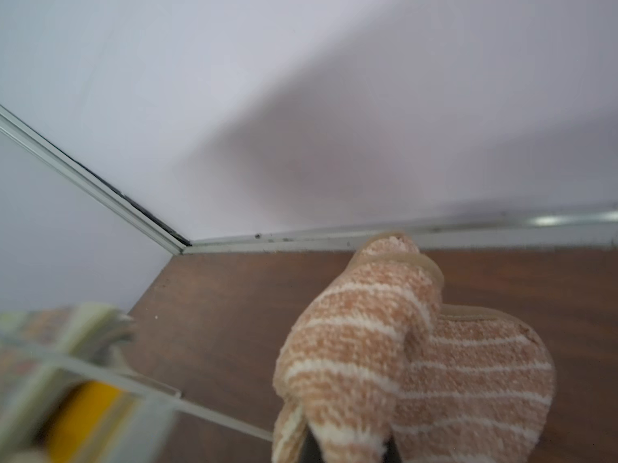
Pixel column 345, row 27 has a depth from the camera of 0.19 metres.
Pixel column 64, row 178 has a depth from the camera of 0.60 metres.
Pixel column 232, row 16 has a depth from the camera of 0.22 metres.
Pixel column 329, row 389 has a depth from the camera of 0.06 metres.
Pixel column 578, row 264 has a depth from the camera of 0.18 metres.
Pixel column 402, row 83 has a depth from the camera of 0.20 metres.
